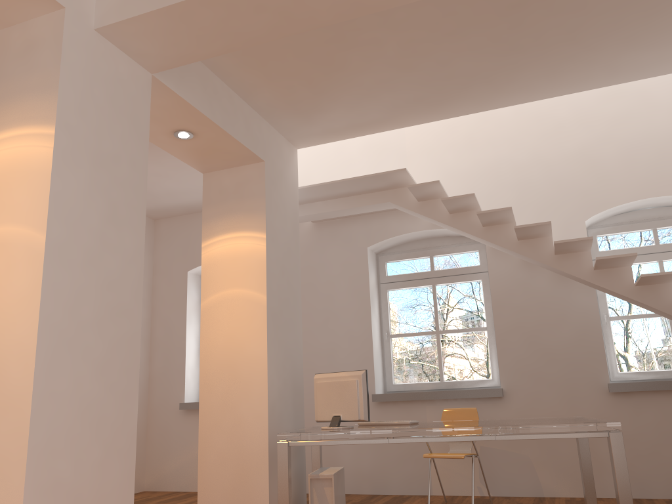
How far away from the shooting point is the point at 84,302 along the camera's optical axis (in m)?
2.90

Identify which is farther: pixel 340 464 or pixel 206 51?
pixel 340 464

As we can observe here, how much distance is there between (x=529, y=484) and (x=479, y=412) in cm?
78

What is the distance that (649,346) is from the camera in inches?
285

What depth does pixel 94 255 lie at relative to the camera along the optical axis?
118 inches

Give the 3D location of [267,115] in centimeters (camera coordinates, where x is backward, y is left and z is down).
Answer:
(-509, 60, -119)

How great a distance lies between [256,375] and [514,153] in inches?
143

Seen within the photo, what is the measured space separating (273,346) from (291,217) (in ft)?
4.20

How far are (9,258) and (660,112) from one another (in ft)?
19.2

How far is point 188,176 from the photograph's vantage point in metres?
6.35

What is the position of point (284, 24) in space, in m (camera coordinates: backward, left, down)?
(-3.24, 0.29, -1.27)

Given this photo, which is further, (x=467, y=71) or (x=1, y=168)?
(x=467, y=71)

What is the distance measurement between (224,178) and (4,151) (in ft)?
7.64

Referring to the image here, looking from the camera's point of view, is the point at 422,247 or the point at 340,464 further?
the point at 422,247

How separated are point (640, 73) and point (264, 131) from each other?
313 centimetres

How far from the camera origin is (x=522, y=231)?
5.09 meters

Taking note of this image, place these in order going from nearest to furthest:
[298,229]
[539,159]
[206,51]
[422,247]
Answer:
[206,51]
[298,229]
[539,159]
[422,247]

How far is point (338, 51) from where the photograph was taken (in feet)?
13.8

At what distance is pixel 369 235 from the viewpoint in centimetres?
664

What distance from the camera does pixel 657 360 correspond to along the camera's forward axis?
7.18 meters

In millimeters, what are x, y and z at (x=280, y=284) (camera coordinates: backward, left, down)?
(-5039, 480, 281)

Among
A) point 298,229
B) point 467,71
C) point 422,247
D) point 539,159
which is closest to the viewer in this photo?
point 467,71

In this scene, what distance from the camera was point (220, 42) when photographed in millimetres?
3376
